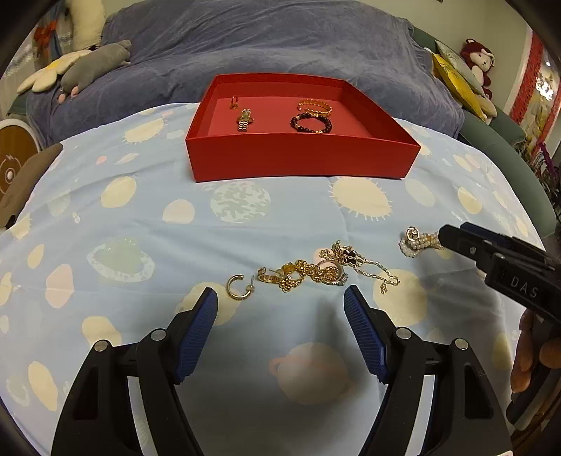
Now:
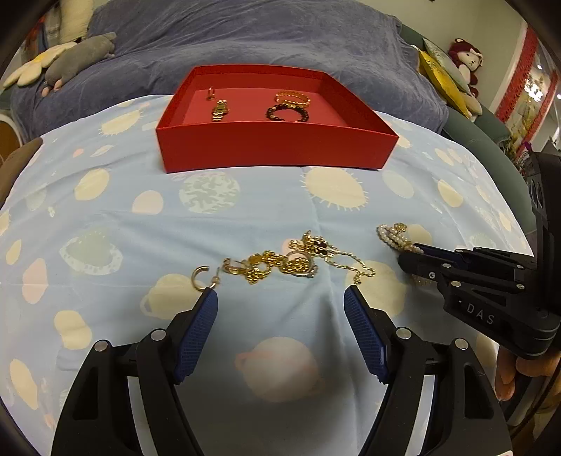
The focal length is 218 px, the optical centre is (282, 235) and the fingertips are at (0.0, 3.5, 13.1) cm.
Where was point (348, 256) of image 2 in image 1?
[375, 265]
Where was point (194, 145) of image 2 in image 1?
[224, 155]
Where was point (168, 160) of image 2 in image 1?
[197, 169]
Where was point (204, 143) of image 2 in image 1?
[235, 154]
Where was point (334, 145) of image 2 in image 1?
[360, 156]
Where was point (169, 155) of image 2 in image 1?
[198, 165]
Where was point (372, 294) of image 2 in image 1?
[397, 302]
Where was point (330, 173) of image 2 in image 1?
[356, 183]
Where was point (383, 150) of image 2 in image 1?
[405, 159]
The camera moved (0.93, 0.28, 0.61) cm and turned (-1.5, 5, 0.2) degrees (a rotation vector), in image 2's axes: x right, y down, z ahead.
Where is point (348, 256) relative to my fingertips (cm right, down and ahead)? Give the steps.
Match in image 1: (375, 265)
Lens distortion: small
Without the rotation = (375, 265) rotated by (1.5, -5, -0.2) degrees = (353, 258)
Parallax in x = 353 − 348 = 5 px, too small to triangulate
Depth ≈ 16.1 cm
Right of the camera ≈ 5.1 cm
Down from the camera ≈ 1.6 cm
Offset = (right, down, depth) − fingertips = (5.1, 1.6, 16.1) − (0.0, 3.5, 13.1) = (5.1, -1.9, 3.0) cm
If I closed now, would that point be between the fingertips? no
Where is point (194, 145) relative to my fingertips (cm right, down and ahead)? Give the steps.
Match in image 1: (224, 155)
Lens distortion: too large to triangulate
Depth ≈ 16.2 cm
Right of the camera ≈ -7.4 cm
Down from the camera ≈ -7.7 cm
Offset = (right, down, depth) − fingertips = (-7.4, -7.7, 16.2) − (0.0, 3.5, 13.1) = (-7.4, -11.2, 3.1) cm
If I closed now, would that point be between the fingertips? no
